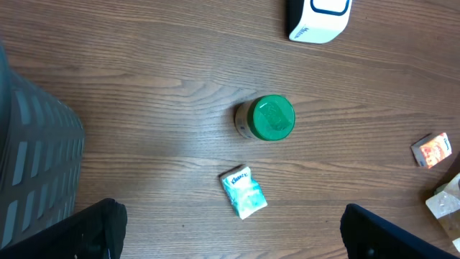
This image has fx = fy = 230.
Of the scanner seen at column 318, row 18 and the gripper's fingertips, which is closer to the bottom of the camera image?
The gripper's fingertips
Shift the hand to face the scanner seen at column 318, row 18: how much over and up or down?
Right: 140 millimeters, up: 69 millimeters
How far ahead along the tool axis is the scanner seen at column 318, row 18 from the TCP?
343 millimeters
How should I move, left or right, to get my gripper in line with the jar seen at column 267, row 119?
Right
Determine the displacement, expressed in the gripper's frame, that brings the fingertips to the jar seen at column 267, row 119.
Right: 51 millimeters, down: 56 millimeters, forward: 225 millimeters
